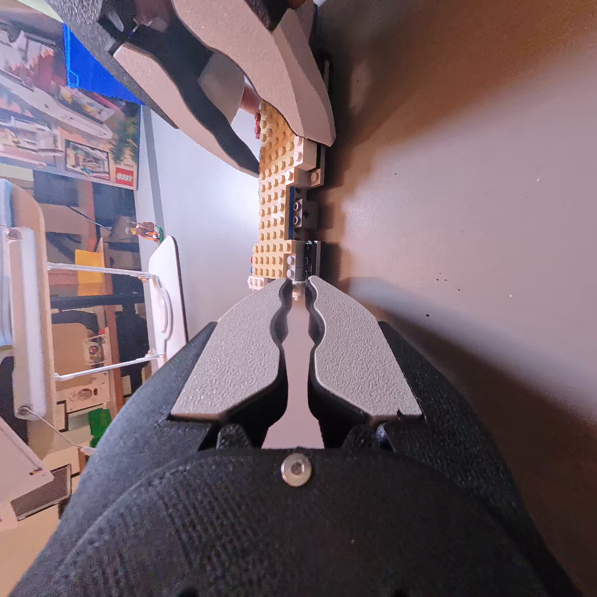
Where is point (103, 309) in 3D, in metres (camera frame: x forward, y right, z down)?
(1.420, -1.106, 0.063)

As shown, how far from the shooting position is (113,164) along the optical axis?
48.8 centimetres

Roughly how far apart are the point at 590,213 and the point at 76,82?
0.601 meters

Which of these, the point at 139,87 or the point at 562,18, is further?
the point at 139,87

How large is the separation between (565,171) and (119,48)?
19.5cm

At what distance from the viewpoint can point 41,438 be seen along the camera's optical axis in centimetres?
27.9

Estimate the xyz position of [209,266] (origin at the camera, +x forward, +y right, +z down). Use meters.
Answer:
(0.292, -0.104, -0.037)

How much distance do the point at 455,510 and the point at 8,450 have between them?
14.11 inches

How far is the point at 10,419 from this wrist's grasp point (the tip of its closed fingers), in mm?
350

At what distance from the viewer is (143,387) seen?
2.76 inches

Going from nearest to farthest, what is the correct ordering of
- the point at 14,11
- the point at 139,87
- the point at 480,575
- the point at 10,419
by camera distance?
the point at 480,575
the point at 139,87
the point at 10,419
the point at 14,11

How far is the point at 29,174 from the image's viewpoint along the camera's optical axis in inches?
43.11

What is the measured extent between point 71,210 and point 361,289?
1.926 m

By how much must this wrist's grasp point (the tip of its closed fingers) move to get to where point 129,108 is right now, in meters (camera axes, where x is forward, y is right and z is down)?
(0.321, -0.314, -0.344)

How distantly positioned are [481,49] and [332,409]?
145 mm

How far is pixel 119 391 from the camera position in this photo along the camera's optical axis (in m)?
1.342

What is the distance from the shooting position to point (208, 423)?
0.062 m

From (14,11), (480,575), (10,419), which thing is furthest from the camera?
(14,11)

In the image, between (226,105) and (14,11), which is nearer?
(226,105)

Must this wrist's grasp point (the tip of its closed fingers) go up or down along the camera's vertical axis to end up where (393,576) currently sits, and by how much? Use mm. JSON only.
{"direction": "down", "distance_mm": 51}

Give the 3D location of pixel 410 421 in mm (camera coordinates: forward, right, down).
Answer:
(63, 28, 31)

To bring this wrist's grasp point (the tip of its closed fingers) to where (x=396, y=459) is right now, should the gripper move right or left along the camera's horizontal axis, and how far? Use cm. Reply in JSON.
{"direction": "right", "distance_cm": 2.0}

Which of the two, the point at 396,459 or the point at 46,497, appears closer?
the point at 396,459

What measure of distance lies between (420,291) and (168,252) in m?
0.383

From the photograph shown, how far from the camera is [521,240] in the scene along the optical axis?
0.092 meters

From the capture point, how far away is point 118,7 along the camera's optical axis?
10.6cm

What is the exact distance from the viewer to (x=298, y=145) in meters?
0.137
